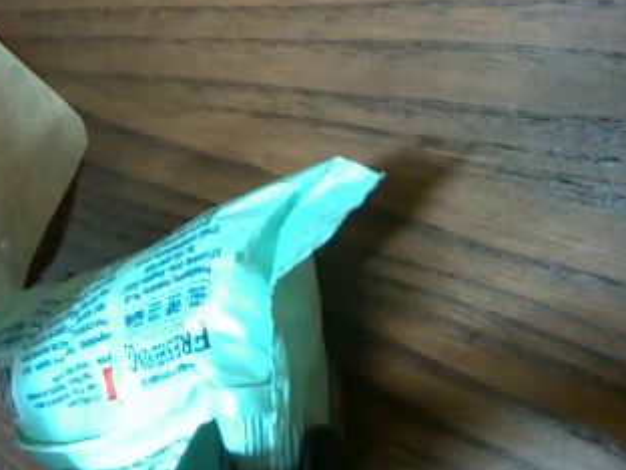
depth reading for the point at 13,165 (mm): 160
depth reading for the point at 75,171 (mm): 154
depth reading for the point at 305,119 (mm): 118
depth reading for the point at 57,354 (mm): 122
